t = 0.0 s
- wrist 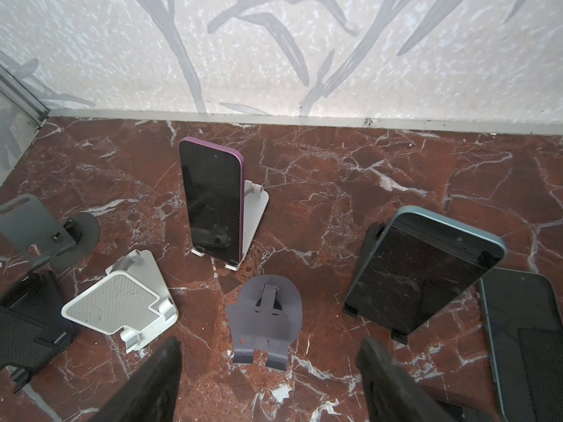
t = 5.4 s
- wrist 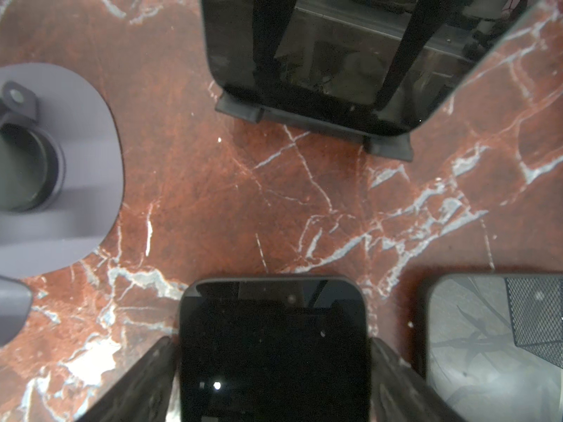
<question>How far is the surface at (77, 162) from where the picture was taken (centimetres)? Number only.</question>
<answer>9.4</answer>
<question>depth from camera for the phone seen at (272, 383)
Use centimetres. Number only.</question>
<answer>8.9</answer>
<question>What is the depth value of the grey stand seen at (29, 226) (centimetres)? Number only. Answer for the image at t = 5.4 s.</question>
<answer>9.1</answer>
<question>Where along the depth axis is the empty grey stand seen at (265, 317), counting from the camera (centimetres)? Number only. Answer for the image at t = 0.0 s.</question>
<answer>21.3</answer>
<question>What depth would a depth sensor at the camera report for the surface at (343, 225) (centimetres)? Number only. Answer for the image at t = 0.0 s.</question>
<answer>34.0</answer>
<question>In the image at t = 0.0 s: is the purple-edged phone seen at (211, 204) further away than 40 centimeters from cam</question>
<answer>Nope</answer>
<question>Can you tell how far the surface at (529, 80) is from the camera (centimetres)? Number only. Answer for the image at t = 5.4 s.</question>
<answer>11.1</answer>
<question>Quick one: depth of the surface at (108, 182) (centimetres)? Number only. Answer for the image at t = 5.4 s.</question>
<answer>9.5</answer>
